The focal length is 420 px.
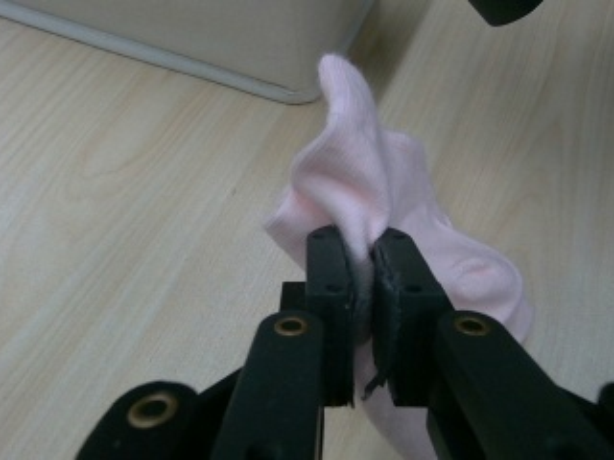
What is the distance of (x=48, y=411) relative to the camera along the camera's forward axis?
161 millimetres

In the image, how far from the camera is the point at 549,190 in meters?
0.19

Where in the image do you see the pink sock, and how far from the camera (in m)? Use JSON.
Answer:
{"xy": [377, 192], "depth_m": 0.097}

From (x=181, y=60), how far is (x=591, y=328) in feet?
0.75

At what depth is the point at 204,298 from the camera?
176 mm

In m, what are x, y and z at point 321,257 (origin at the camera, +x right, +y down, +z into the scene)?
(0.003, 0.006, 0.090)

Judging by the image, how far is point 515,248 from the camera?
0.18m

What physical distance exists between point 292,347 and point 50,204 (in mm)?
182

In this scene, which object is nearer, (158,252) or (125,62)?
(158,252)

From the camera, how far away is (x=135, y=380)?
164mm

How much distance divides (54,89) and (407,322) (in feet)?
0.78

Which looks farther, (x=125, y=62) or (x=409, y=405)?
(x=125, y=62)

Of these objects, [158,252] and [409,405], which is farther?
[158,252]

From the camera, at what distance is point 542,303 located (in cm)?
16.6

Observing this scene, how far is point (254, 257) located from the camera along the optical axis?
182 mm

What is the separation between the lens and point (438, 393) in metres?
0.07

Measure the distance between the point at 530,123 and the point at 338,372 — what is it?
7.11 inches

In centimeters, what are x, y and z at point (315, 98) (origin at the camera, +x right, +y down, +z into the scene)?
(0.5, -6.7, 21.3)
